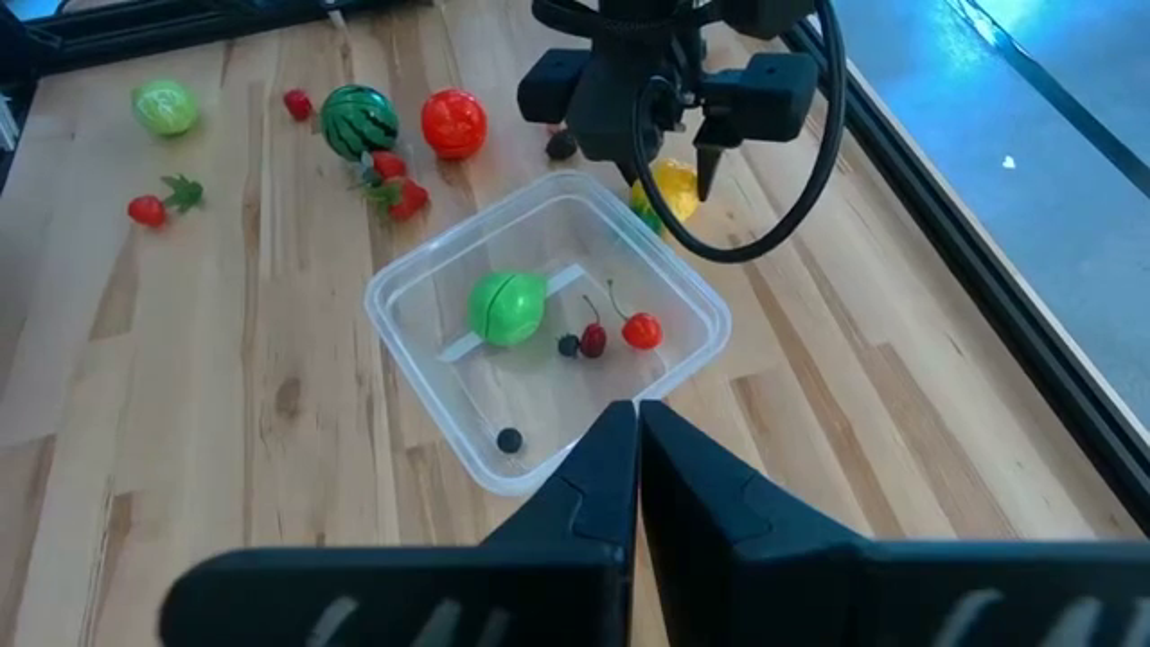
Q1. With respect to the green ball near column 166, row 108, is the small dark berry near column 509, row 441 on the right or the left as seen in the photo?
a. left
b. right
A1. b.

Q2. Does the green fruit near column 509, row 293 measure less than 100 millimetres in width?
a. Yes
b. No
A2. a.

Q3. To drag the small dark berry across to the green fruit near column 509, row 293, does it go up or down in the image?
a. up
b. down
A3. a.

Q4. For a robot that picked up the red tomato-like ball near column 453, row 115, which way would it carry it to reach the green ball near column 166, row 108, left or right in the frame?
a. left
b. right
A4. a.

Q5. In the image, to move the green fruit near column 509, row 293 to the red tomato-like ball near column 453, row 115, is the direction down or up?
a. up
b. down
A5. a.

Q6. With respect to the picture, does the green ball near column 166, row 108 head down or up to reach the small dark berry?
a. up
b. down
A6. b.

